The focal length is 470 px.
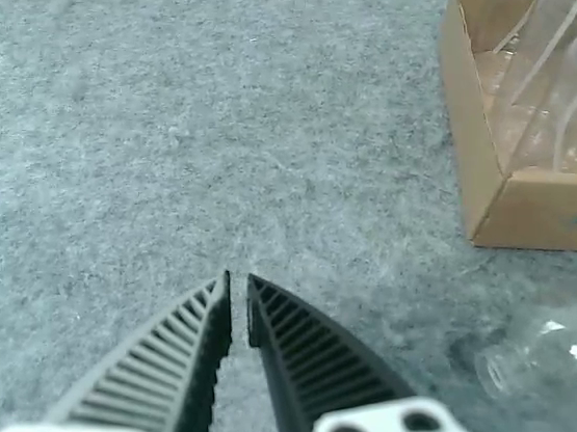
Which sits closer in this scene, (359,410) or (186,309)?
(359,410)

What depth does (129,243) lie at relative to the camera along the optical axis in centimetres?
24.5

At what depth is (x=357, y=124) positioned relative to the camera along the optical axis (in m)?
0.279

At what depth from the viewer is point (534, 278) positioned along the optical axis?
8.71 inches

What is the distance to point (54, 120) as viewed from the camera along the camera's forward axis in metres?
0.294

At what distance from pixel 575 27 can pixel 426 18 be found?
0.461ft

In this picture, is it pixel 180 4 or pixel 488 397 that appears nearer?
pixel 488 397

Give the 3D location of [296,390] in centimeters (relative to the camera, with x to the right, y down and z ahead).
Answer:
(0.2, 3.3, 8.9)

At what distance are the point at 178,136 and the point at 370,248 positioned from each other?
0.133m

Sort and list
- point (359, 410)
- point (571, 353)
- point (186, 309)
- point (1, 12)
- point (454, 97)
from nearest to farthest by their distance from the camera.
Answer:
point (359, 410) < point (186, 309) < point (571, 353) < point (454, 97) < point (1, 12)

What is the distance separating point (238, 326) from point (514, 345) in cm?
11.9

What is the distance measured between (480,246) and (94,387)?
196mm

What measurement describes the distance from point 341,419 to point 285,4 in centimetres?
32.8

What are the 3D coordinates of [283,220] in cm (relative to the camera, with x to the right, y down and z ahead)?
(-0.3, 0.2, 24.6)

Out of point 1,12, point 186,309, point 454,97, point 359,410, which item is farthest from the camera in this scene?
point 1,12

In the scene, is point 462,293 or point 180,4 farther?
point 180,4

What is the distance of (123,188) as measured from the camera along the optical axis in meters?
0.263

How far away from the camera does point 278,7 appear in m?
0.341

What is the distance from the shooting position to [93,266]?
9.41 inches

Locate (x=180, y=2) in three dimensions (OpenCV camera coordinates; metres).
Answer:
(-0.081, -0.160, 0.349)

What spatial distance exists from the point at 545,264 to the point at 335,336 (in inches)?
6.57

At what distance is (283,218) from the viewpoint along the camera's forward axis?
9.72 inches

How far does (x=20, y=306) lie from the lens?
0.758 feet
